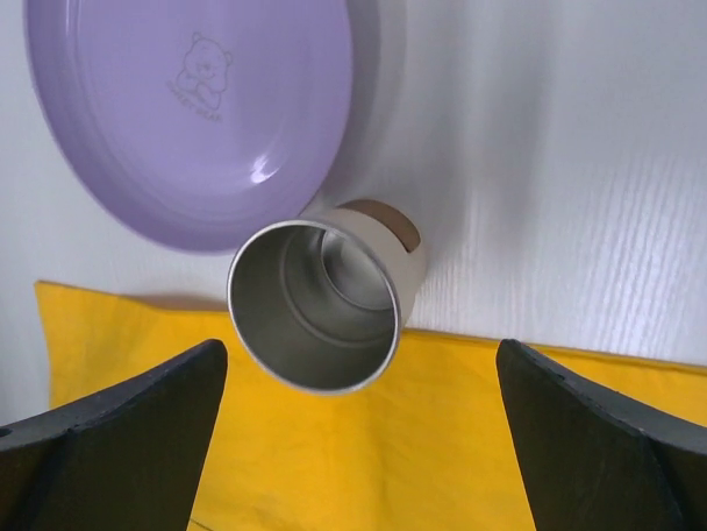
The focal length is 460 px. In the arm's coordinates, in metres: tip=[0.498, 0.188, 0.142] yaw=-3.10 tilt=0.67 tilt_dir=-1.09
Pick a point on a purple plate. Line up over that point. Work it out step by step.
Purple plate: pixel (194, 113)
Spot straight below the gripper: (400, 299)
Error right in the picture ≈ -0.140 m
Error up in the picture ≈ 0.082 m
Picture right, in the arm's axes = (cos(yaw), sin(yaw)) = (cos(-3.10), sin(-3.10)) = (-0.999, -0.042)
Picture up, in the arm's axes = (-sin(yaw), cos(yaw)) = (0.042, -0.999)
Move = error right × picture right + error up × picture up = -0.140 × (-0.999, -0.042) + 0.082 × (0.042, -0.999) = (0.143, -0.076) m
Goal = tip + move = (0.498, 0.188) + (0.143, -0.076) = (0.641, 0.112) m
Length of the move = √(0.143² + (-0.076)²) = 0.162 m
Lined up before moving (within 0.02 m)? 0.162 ≥ 0.02, so no
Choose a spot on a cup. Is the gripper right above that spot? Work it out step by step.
Cup: pixel (323, 284)
Spot straight below the gripper: (400, 299)
Error right in the picture ≈ -0.059 m
Error up in the picture ≈ -0.014 m (measured in the arm's xy plane; from this camera angle, the point appears above the landing spot)
Picture right, in the arm's axes = (cos(yaw), sin(yaw)) = (cos(-3.10), sin(-3.10)) = (-0.999, -0.042)
Picture up, in the arm's axes = (-sin(yaw), cos(yaw)) = (0.042, -0.999)
Move = error right × picture right + error up × picture up = -0.059 × (-0.999, -0.042) + (-0.014) × (0.042, -0.999) = (0.058, 0.016) m
Goal = tip + move = (0.498, 0.188) + (0.058, 0.016) = (0.556, 0.204) m
Length of the move = √(0.058² + 0.016²) = 0.060 m
Lined up (within 0.02 m)? 0.060 ≥ 0.02, so no
